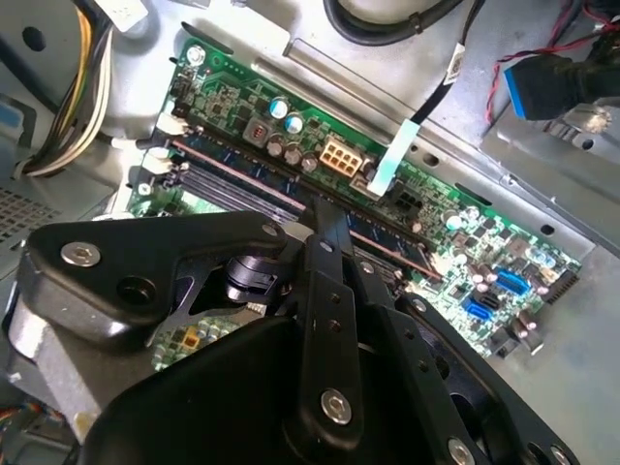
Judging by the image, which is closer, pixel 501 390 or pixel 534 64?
pixel 501 390

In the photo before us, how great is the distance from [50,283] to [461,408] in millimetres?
95

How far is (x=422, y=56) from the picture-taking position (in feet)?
0.601

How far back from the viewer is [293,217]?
19.7 cm

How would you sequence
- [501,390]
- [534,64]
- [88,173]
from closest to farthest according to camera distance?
1. [501,390]
2. [534,64]
3. [88,173]

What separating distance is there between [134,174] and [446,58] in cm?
17.0

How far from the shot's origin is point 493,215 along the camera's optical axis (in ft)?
0.681

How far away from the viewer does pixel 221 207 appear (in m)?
0.202

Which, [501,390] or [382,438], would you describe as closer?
[382,438]

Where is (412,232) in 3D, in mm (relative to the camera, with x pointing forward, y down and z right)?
(207, 0, 56)

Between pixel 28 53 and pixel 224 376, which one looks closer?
pixel 224 376

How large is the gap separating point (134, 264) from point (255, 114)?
125 millimetres

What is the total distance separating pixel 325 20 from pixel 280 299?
0.137 metres

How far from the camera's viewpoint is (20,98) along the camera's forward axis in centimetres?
18.9

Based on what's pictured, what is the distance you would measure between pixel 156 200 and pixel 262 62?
3.53 inches

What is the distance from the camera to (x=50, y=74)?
7.25 inches

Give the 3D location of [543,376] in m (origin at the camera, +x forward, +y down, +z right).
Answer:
(0.217, 0.083, 0.134)

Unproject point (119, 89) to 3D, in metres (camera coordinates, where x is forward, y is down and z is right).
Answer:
(0.187, -0.070, -0.094)

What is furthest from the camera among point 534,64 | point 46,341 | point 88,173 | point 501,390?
point 88,173

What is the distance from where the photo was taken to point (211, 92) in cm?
17.9

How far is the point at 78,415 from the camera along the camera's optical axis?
0.199ft

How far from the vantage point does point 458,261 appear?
218 millimetres

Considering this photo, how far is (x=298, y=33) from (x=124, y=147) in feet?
0.335
